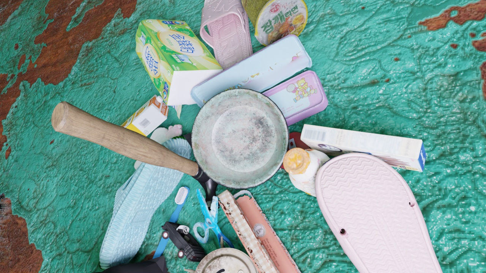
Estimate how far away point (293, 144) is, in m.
0.549
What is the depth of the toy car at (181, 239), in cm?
59.3
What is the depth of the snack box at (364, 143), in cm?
47.2
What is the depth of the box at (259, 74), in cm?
59.9
